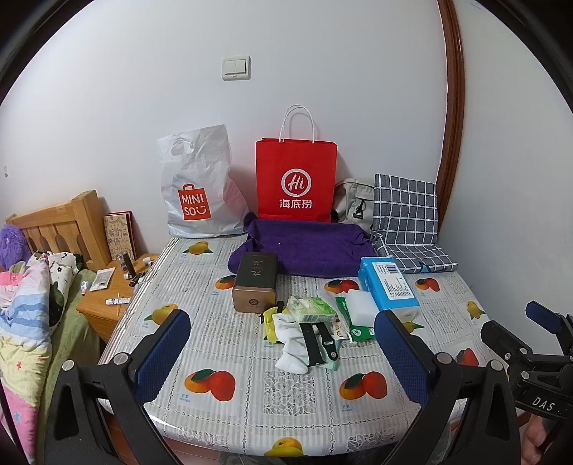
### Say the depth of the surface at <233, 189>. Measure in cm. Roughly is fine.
59 cm

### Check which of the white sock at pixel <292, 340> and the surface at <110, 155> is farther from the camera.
the surface at <110, 155>

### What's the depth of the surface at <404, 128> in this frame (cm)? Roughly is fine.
62 cm

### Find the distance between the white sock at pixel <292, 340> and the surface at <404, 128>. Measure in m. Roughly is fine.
0.77 m

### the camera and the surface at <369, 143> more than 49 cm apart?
yes

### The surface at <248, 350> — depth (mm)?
348 mm

